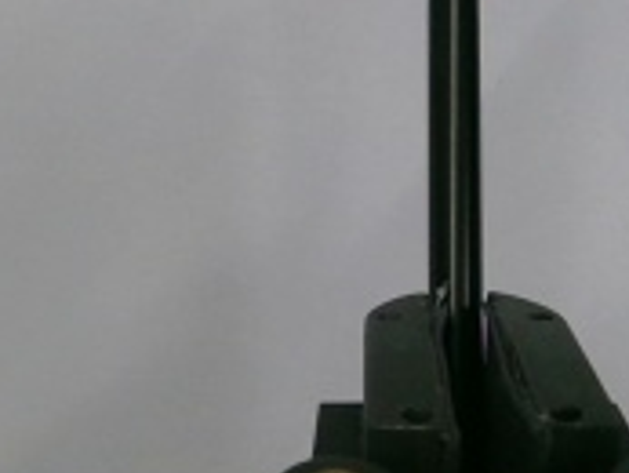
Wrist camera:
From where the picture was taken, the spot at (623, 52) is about 7.3 inches away.
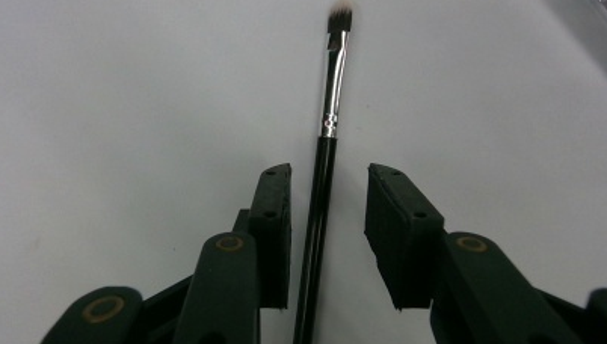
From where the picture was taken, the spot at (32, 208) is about 4.9 inches away.
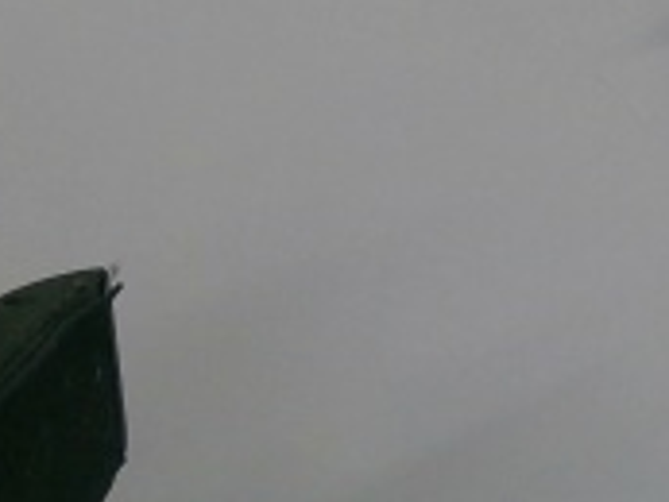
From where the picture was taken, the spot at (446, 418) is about 7.7 inches away.
